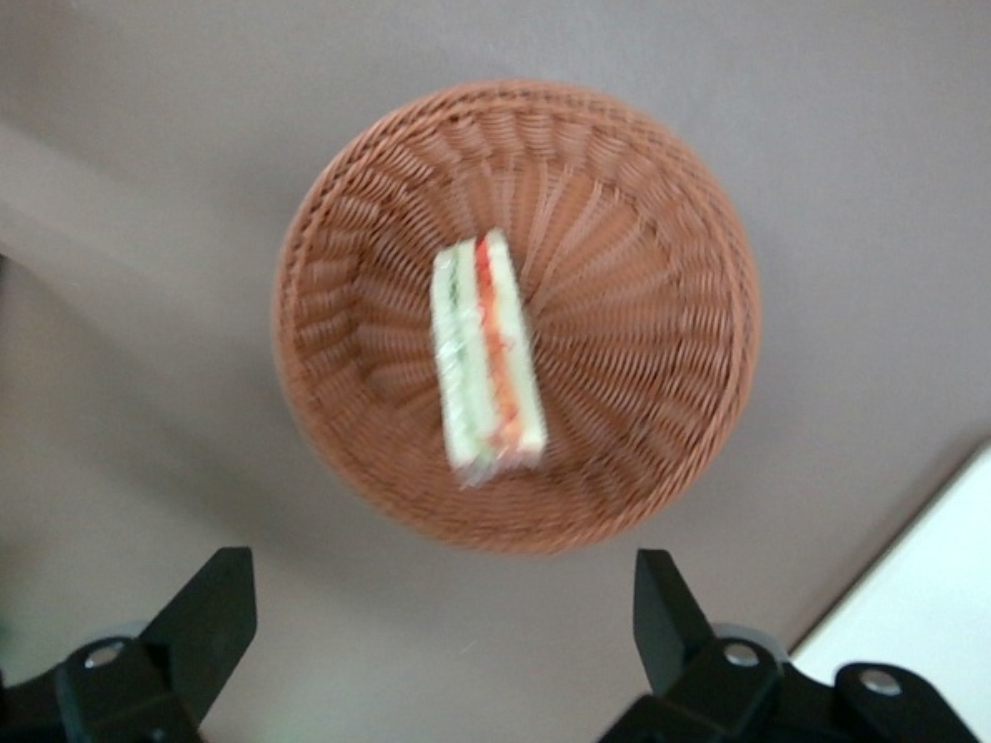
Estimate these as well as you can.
1. If this photo were printed as a transparency, would the basket located at (660, 275) appear on the right or left when viewed face-down?
Left
2. Would taping a card over the right half of the image leave the basket located at (660, 275) mostly uncovered?
No
